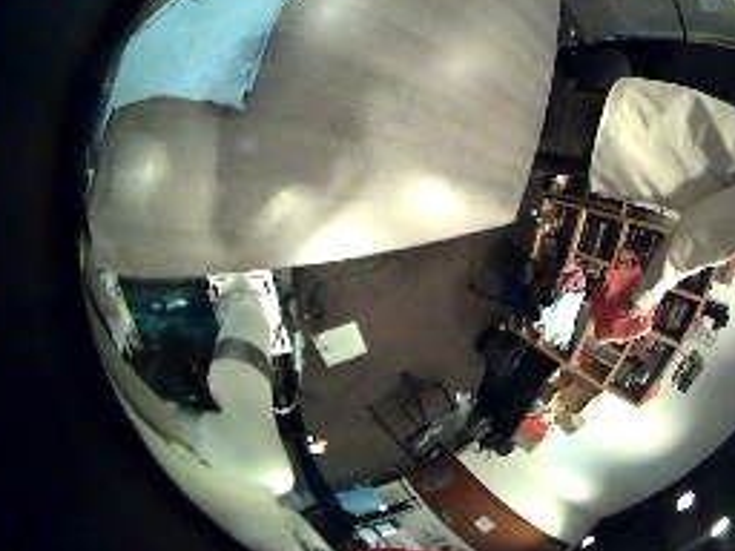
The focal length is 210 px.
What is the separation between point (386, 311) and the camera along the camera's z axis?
4.605ft

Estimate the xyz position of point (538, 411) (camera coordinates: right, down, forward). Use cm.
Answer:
(150.2, 155.4, 162.0)

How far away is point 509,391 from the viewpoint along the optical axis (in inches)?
76.36

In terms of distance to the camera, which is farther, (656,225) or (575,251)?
(575,251)

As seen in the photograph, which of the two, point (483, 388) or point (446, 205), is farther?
point (483, 388)

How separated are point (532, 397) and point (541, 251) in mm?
1523

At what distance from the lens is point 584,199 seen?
106.1 cm

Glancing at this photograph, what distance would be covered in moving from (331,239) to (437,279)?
1.187m

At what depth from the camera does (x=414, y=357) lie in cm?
169.5

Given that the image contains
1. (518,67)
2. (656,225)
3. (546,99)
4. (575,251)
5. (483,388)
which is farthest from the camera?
(483,388)

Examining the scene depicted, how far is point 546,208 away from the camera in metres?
1.323

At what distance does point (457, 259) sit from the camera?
136.7 cm

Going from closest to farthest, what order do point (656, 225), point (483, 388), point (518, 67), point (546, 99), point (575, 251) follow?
point (518, 67)
point (546, 99)
point (656, 225)
point (575, 251)
point (483, 388)

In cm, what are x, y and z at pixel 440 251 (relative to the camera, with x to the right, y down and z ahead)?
(44.7, -14.4, 130.1)

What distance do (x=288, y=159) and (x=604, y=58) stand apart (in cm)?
91.9

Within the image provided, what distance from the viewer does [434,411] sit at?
225.8 cm

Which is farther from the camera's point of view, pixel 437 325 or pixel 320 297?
pixel 437 325

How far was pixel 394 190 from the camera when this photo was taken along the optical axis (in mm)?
311

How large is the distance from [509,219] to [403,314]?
112.7 centimetres

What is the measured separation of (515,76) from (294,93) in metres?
0.409

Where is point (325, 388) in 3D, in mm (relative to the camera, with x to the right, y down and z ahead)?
(-349, 812, 1601)

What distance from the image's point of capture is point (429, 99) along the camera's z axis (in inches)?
9.72

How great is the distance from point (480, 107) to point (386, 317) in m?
1.292
